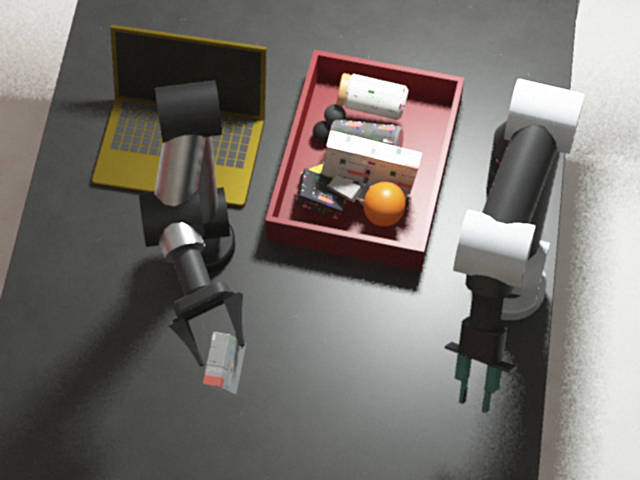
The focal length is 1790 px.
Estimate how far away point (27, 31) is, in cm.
451.1
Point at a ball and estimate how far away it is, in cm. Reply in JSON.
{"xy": [321, 131], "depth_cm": 347.1}
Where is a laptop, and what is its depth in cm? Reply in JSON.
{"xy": [172, 66], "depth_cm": 345.8}
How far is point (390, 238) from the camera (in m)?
3.396
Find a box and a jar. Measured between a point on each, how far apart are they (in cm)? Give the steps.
Box: at (370, 162), depth: about 334.1 cm
Jar: at (372, 96), depth: about 342.4 cm
Offset across the image: about 13.0 cm
Depth offset = 342.4 - 334.1 = 8.3 cm
Total distance = sqrt(offset across the image^2 + depth offset^2) = sqrt(13.0^2 + 8.3^2) = 15.4 cm
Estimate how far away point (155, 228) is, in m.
2.966
